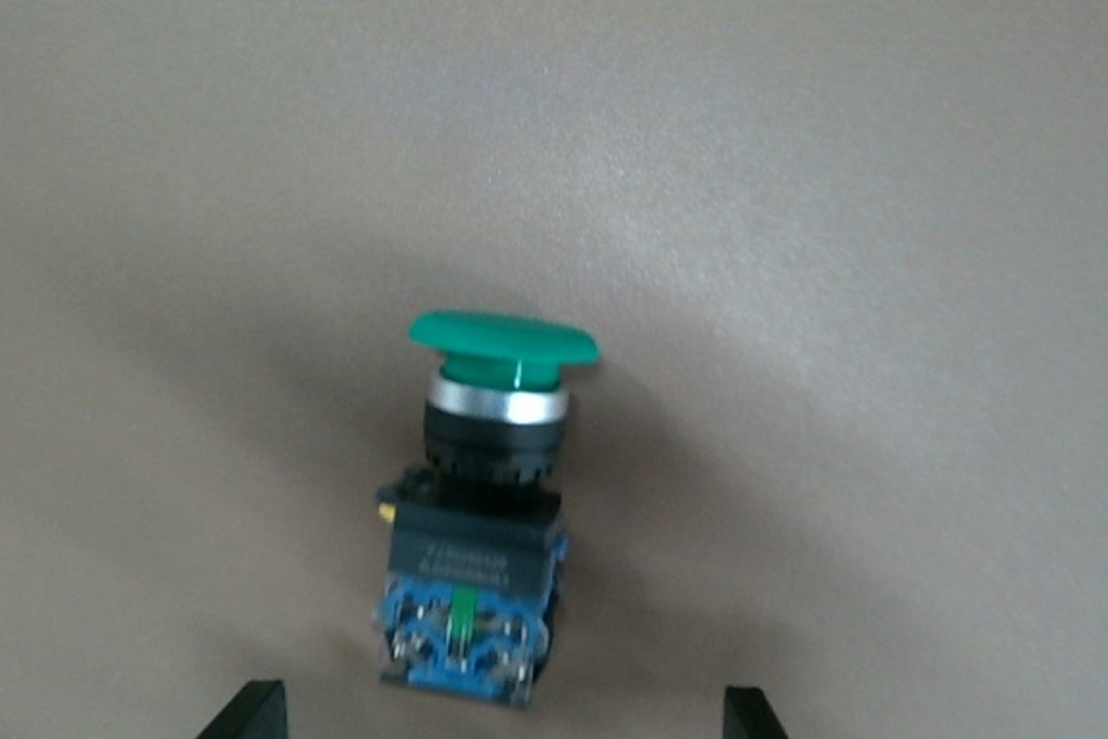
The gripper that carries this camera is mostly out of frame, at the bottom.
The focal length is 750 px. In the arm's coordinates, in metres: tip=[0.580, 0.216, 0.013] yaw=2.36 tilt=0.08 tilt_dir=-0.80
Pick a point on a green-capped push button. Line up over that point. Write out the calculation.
Green-capped push button: at (493, 353)
Going straight down, the gripper lands at: (511, 705)
Error right in the picture ≈ 0.000 m
Error up in the picture ≈ 0.077 m
Picture right, in the arm's axes = (cos(yaw), sin(yaw)) = (cos(2.36), sin(2.36)) = (-0.710, 0.704)
Picture up, in the arm's axes = (-sin(yaw), cos(yaw)) = (-0.704, -0.710)
Move = error right × picture right + error up × picture up = 0.000 × (-0.710, 0.704) + 0.077 × (-0.704, -0.710) = (-0.054, -0.055) m
Goal = tip + move = (0.580, 0.216) + (-0.054, -0.055) = (0.526, 0.161) m
Length of the move = √((-0.054)² + (-0.055)²) = 0.077 m
Already lined up (within 0.02 m)? 0.077 ≥ 0.02, so no
